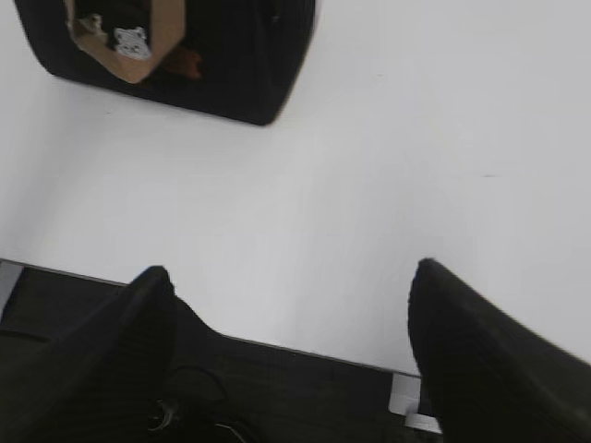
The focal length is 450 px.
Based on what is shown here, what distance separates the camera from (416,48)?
483mm

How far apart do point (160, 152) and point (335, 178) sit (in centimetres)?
17.1

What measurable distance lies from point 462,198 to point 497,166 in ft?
0.162

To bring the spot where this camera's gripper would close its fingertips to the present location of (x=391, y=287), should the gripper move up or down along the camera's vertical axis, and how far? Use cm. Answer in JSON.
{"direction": "down", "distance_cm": 4.4}

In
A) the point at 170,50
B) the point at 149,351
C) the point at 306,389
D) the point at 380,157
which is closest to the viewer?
the point at 149,351

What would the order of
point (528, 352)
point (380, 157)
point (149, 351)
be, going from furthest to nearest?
point (380, 157) → point (149, 351) → point (528, 352)

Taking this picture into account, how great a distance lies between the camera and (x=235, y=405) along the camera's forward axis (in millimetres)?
1054

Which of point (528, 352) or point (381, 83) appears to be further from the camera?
point (381, 83)

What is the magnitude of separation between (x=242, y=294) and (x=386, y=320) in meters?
0.120

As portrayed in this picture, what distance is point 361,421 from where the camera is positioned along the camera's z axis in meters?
1.026

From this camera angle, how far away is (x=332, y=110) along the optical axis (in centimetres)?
45.4

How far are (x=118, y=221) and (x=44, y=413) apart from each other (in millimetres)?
370

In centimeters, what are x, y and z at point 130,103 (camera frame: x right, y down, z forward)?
(-16.9, -10.3, 46.2)

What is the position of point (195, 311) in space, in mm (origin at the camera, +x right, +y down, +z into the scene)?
(-84, 88, 373)

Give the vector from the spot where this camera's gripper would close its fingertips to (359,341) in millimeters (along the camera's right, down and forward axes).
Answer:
(51, 83, 240)

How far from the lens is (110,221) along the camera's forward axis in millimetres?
408

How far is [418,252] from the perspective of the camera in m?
0.390

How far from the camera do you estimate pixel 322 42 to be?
1.608 feet

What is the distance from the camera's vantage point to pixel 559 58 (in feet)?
1.550

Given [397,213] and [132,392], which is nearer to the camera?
[132,392]

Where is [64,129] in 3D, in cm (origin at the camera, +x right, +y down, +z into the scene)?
(-23.0, -7.4, 45.0)

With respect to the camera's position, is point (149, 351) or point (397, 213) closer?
point (149, 351)

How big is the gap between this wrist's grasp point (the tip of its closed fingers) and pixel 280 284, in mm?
263

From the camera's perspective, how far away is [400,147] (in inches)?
17.09

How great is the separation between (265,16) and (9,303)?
3.728 feet

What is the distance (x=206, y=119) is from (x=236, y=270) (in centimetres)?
16.1

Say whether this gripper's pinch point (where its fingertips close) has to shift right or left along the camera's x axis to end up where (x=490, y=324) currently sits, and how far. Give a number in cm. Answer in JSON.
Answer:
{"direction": "right", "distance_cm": 3.8}
